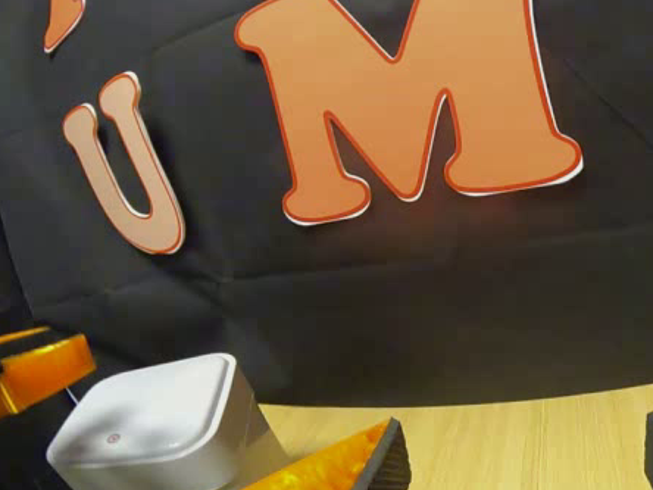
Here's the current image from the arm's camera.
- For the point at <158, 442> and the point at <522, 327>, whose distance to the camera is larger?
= point at <522, 327>
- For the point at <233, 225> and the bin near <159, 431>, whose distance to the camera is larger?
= point at <233, 225>
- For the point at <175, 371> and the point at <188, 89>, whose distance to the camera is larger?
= point at <188, 89>
